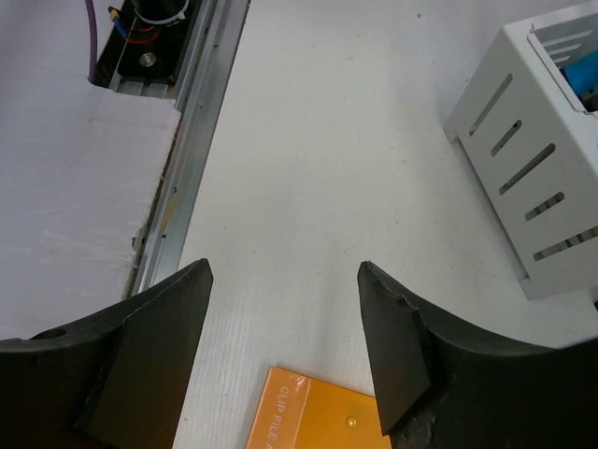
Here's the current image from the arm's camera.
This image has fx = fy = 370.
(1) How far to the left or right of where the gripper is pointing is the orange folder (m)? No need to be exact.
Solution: 0.01 m right.
